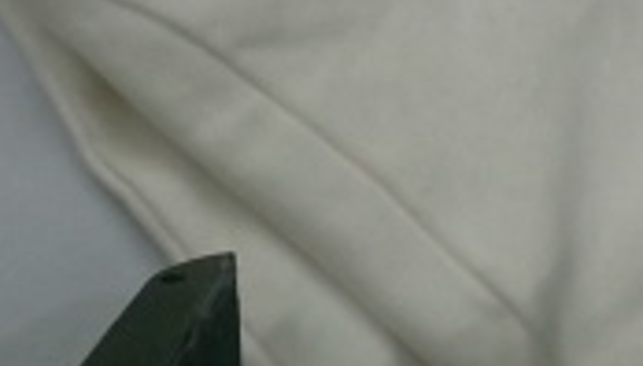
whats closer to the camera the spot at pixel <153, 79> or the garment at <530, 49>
the spot at pixel <153, 79>
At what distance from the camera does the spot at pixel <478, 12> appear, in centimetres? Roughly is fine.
13 centimeters
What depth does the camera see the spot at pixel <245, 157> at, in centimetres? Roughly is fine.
10 centimeters
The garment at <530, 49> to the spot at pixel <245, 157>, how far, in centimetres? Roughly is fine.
5 centimeters
